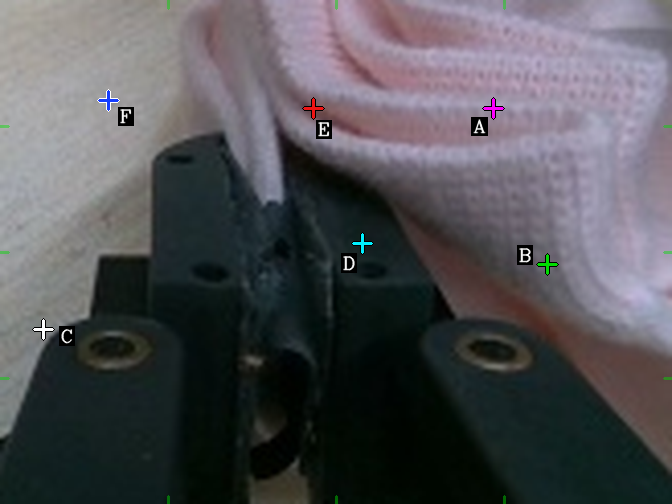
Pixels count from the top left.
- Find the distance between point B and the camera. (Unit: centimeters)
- About 8.0 cm.
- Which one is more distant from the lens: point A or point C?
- Point C.
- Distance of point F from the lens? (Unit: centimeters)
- About 12.2 cm.
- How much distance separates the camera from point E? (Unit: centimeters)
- About 8.7 cm.
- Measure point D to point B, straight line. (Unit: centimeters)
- About 1.6 cm.
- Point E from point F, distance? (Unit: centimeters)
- About 4.6 cm.
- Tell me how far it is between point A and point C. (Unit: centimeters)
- About 5.9 cm.
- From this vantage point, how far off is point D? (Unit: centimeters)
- About 7.8 cm.
